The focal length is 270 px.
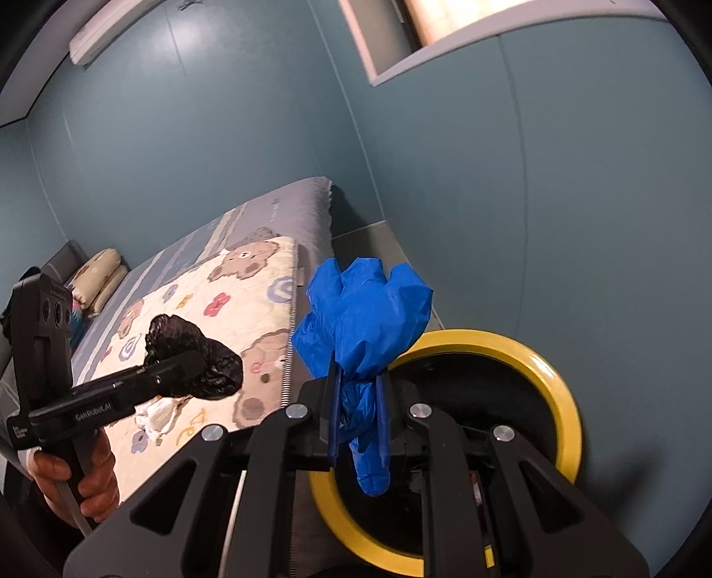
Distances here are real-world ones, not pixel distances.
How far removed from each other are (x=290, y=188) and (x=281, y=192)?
0.054m

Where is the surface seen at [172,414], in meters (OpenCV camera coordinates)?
(-0.332, 0.227, 0.369)

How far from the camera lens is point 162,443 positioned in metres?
0.323

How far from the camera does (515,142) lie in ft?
0.737

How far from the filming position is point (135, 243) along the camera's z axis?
5.304 ft

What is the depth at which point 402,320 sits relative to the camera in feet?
0.349

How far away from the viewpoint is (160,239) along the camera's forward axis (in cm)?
165.2

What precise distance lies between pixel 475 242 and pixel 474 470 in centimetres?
45.0

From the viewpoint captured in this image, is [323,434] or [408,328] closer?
[323,434]

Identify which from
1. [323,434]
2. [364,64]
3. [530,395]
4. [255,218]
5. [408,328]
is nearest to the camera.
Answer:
[323,434]

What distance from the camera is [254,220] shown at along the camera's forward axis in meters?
1.175

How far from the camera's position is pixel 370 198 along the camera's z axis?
1.720 metres

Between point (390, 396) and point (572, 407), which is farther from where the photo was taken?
point (572, 407)

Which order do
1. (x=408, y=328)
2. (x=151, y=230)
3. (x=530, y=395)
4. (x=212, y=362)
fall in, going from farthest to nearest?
(x=151, y=230) → (x=530, y=395) → (x=212, y=362) → (x=408, y=328)

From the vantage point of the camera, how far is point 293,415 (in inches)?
2.94

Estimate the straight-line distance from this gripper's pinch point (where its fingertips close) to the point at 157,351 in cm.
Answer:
14.3

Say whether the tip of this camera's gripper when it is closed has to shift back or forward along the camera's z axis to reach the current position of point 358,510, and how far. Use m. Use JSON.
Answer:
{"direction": "forward", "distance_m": 0.079}

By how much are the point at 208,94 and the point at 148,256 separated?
131.5 centimetres

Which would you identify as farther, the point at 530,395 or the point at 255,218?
the point at 255,218

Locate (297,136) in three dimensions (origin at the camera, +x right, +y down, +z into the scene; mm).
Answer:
(-363, -910, 1433)

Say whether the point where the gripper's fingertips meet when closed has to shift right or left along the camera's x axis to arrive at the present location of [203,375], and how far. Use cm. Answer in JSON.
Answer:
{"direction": "left", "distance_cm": 11.1}

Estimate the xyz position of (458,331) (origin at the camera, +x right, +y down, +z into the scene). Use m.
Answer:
(0.118, 0.051, 0.303)

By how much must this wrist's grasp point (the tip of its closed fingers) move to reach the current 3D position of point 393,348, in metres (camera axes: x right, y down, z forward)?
(0.013, -0.013, -0.025)

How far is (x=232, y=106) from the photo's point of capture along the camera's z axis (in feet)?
4.103

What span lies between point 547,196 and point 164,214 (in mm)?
2114

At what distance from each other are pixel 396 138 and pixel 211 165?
132.3 cm

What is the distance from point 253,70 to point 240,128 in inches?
15.11
